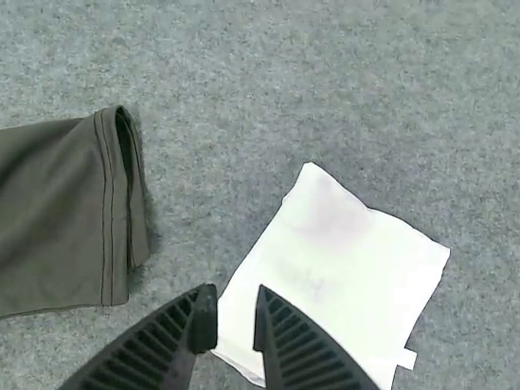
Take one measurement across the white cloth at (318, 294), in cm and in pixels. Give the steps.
True size ~ 15.1 cm
Opposite edges: (250, 252), (415, 356)
Size in pixels = sqrt((415 - 250)**2 + (356 - 252)**2) = 195 px
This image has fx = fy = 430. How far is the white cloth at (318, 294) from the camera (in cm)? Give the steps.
Distance = focal length * true size / size in pixels = 430 * 15.1 / 195 = 33.3 cm
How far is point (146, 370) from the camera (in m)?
0.095
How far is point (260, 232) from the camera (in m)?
0.358
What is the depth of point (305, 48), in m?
0.406
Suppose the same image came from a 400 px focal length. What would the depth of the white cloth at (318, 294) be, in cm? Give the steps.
Distance = focal length * true size / size in pixels = 400 * 15.1 / 195 = 31.0 cm
